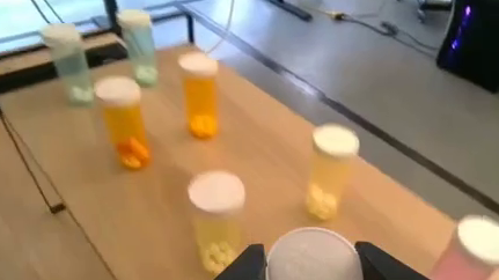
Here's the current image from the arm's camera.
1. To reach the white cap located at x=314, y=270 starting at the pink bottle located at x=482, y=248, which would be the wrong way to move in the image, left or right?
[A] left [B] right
B
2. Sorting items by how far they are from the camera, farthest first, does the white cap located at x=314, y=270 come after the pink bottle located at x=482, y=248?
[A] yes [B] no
A
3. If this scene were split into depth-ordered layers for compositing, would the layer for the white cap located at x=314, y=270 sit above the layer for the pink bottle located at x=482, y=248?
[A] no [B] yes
B
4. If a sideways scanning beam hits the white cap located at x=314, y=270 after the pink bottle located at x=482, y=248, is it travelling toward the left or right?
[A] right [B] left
B
